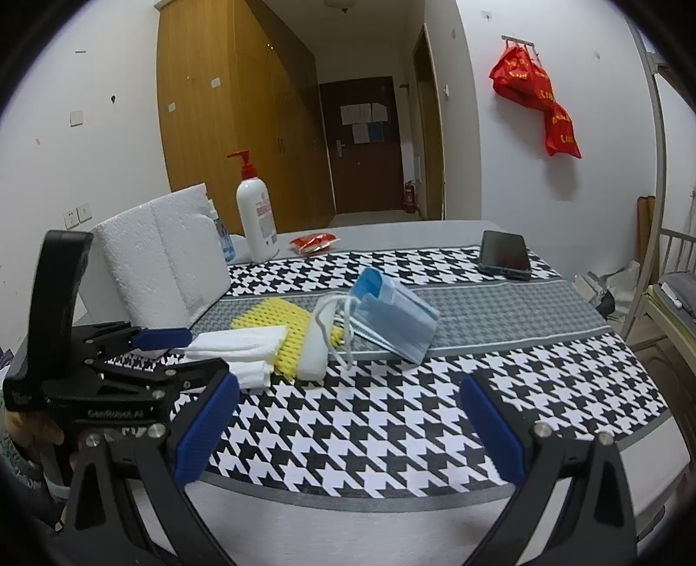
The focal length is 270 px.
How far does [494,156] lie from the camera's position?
3.348 ft

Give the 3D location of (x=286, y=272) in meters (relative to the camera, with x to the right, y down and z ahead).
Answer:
(-0.094, -0.037, 0.395)

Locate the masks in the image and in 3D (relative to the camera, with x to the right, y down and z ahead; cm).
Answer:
(392,322), at (2.9, 1.8, 17.7)

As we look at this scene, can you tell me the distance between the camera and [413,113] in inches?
102.22

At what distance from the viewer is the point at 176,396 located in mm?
124

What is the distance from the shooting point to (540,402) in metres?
0.146

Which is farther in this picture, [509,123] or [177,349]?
[509,123]

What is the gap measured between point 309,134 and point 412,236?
2745 mm

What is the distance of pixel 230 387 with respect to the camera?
99 millimetres

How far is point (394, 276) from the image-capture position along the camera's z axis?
13.50 inches

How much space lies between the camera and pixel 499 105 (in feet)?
2.874

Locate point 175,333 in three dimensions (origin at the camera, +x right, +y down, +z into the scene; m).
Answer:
(-0.156, 0.033, 0.203)

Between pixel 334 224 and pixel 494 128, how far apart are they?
8.686 feet

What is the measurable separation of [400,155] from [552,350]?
3786 mm

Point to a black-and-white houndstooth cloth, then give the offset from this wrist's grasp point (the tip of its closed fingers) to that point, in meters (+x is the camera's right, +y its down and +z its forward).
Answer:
(392, 418), offset (0.028, 0.045, 0.035)

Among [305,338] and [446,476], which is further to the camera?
[305,338]

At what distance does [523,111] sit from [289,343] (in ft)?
4.789

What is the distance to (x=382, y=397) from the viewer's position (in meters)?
0.182

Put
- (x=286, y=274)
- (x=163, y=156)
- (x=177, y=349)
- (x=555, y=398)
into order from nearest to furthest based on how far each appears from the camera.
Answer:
(x=555, y=398), (x=177, y=349), (x=286, y=274), (x=163, y=156)
